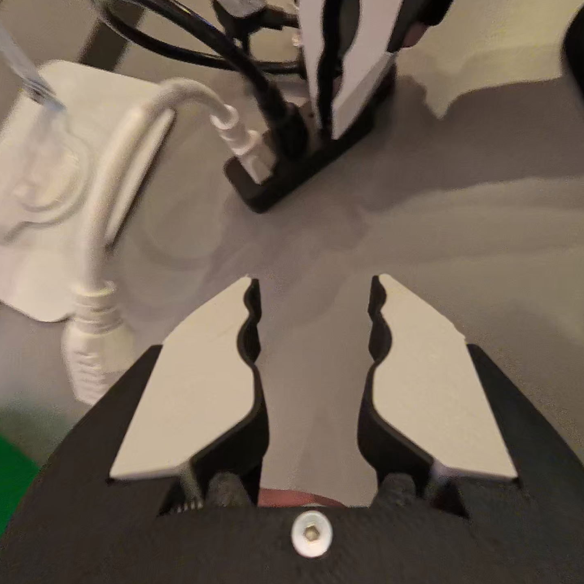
In the depth comparison of point column 555, row 529 and point column 241, row 167, the closer one is point column 555, row 529.
Subtracting the depth of point column 206, row 357 from that of point column 369, row 156 gives 162 millimeters.
The white plug located at column 245, row 144 appears at a camera distance of 205 millimeters.
Along the camera's viewing axis, point column 573, row 245 is 200 millimeters out.
From where the picture was taken, point column 148, row 454 is about 64 millimeters away.
From the viewpoint of this photo, point column 455, row 91 is 244 millimeters away.
